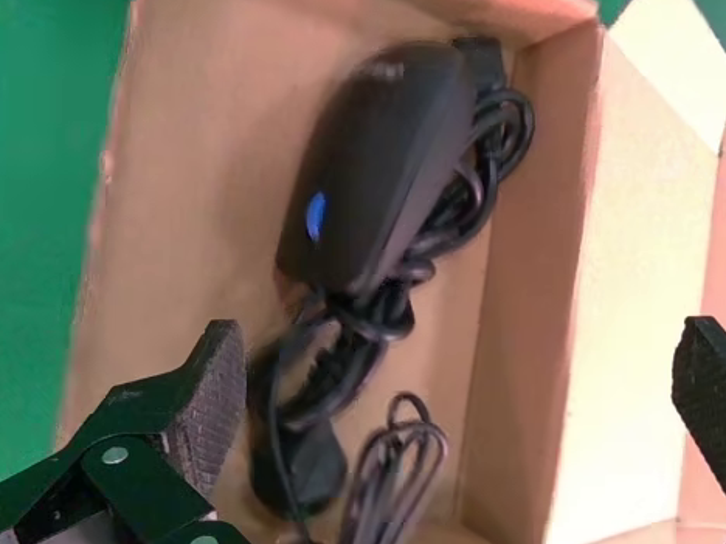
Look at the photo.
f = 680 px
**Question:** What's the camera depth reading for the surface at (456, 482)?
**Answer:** 30.5 centimeters.

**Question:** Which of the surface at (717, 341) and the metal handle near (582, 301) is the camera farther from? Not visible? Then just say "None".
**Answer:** None

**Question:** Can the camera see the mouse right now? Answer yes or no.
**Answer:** Yes.

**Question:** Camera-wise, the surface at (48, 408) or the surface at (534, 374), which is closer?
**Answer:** The surface at (48, 408).

